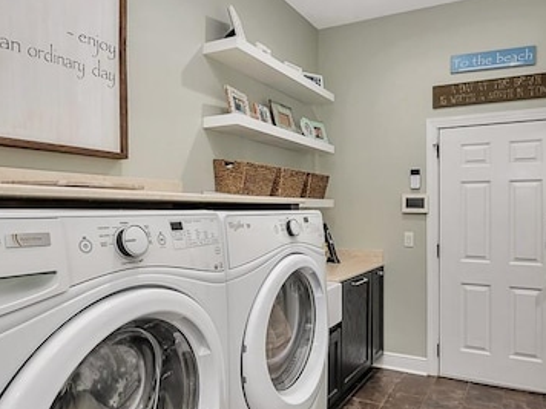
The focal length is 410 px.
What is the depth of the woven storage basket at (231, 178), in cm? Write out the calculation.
Opposite edges: (228, 160), (228, 194)
Real size: about 18.5 cm
Size in the image = 194 - 160 = 34 px
Distance from the camera = focal length * real size / size in the image = 410 * 18.5 / 34 = 223.1 cm
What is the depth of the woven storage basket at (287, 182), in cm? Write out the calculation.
Opposite edges: (274, 180), (305, 186)
Real size: about 19.7 cm
Size in the image = sqrt((305 - 274)^2 + (186 - 180)^2) = 32 px
Distance from the camera = focal length * real size / size in the image = 410 * 19.7 / 32 = 252.4 cm
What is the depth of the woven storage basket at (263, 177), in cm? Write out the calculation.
Opposite edges: (245, 179), (276, 179)
Real size: about 17.8 cm
Size in the image = 276 - 245 = 31 px
Distance from the camera = focal length * real size / size in the image = 410 * 17.8 / 31 = 235.4 cm
